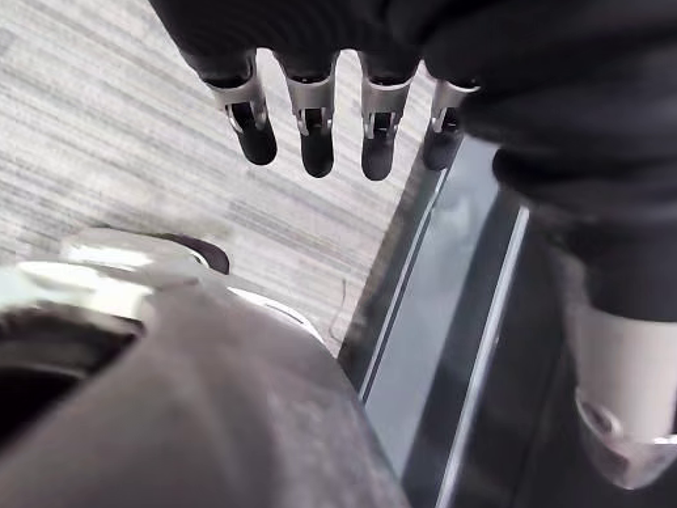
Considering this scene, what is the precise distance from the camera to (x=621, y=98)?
0.047 meters

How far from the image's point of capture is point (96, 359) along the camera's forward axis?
12.8 cm

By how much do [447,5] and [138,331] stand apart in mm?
140

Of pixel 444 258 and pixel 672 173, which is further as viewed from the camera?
pixel 444 258

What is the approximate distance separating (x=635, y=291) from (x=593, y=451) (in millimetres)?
60

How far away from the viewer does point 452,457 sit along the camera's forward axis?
1.880ft

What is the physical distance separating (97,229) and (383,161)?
19.10 inches

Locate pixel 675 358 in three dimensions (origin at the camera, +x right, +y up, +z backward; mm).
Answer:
(65, -20, -72)

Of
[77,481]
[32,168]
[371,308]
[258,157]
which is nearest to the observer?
[77,481]

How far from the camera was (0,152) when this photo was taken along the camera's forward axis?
1.668ft

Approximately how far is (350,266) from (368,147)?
0.497 m

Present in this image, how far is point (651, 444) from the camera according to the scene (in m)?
0.089

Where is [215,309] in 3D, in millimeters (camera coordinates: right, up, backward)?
(-53, -25, -178)

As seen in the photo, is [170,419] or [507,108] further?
[170,419]

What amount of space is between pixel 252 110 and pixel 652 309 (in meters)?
0.131

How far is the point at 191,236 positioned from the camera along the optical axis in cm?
58.1

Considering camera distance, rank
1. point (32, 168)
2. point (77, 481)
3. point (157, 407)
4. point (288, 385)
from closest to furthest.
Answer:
point (77, 481) < point (157, 407) < point (288, 385) < point (32, 168)

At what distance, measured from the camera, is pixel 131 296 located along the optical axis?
7.36 inches

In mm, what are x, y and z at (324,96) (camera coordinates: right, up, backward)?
(-4, 56, -144)

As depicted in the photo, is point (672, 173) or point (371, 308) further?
point (371, 308)

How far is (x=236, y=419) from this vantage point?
0.104 m

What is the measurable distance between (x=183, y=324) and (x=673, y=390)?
0.490ft

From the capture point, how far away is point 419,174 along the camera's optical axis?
0.688m
